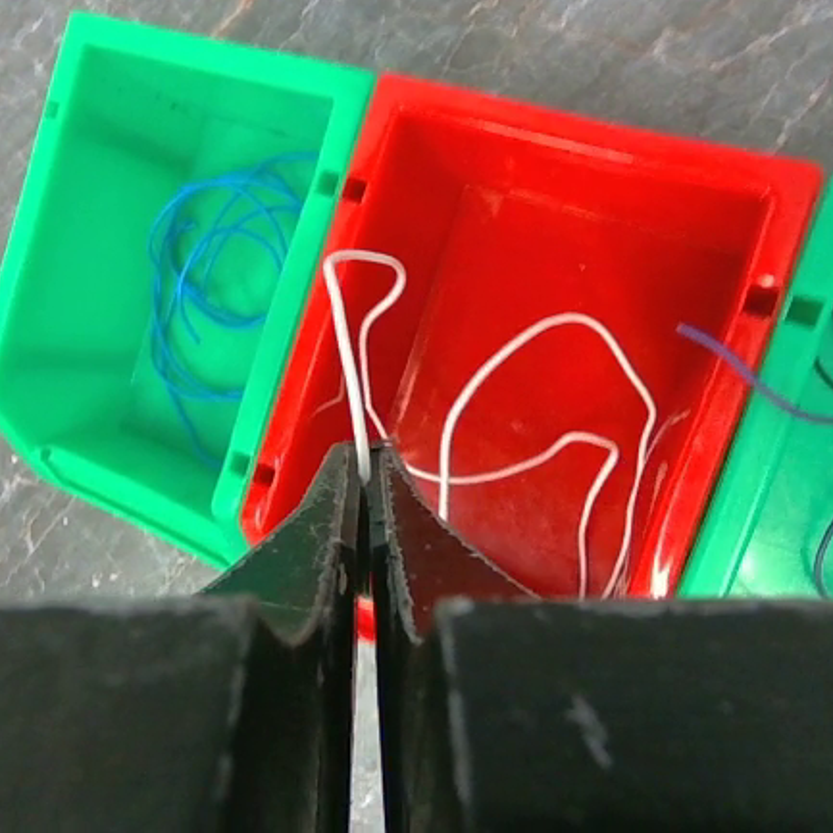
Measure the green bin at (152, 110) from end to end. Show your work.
Physical size: about 17.8 cm
Opposite edges: (96, 502), (221, 44)
Apparent size = sqrt((221 - 96)^2 + (502 - 44)^2) = 475 px
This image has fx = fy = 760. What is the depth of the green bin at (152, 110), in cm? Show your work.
Depth = focal length * physical size / apparent size = 760 * 17.8 / 475 = 28.5 cm
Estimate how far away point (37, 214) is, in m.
0.262
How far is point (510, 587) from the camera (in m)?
0.085
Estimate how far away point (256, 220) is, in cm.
31.3
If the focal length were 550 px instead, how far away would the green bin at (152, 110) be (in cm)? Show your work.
Depth = focal length * physical size / apparent size = 550 * 17.8 / 475 = 20.6 cm
